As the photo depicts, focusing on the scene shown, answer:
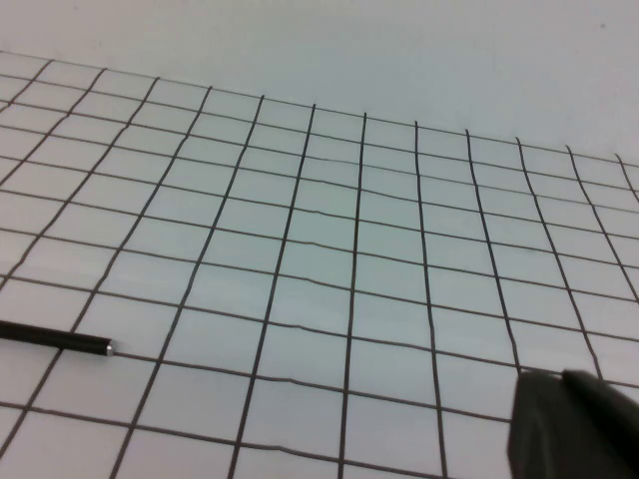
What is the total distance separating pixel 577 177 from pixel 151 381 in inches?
15.95

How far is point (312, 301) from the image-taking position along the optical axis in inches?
14.24

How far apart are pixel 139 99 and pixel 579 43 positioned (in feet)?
1.21

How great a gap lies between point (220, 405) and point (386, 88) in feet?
1.14

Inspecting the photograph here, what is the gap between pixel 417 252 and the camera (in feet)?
1.36

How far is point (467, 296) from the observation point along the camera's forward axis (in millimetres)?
387

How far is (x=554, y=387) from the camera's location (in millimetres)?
105

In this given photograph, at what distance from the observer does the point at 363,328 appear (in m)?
0.35

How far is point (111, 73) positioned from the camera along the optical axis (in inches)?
21.49

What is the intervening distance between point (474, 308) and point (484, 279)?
3.2cm

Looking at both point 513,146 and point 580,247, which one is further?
point 513,146

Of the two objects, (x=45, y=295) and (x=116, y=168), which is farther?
(x=116, y=168)

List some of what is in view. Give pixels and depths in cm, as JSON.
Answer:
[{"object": "pen", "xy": [55, 340], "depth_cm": 30.8}]

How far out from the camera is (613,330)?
0.38 metres

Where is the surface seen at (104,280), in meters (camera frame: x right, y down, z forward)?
(-0.122, 0.016, 0.349)

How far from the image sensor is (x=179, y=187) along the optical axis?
43.1 centimetres

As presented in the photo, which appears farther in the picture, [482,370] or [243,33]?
[243,33]

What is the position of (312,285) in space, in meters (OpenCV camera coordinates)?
(-0.004, 0.020, 0.372)
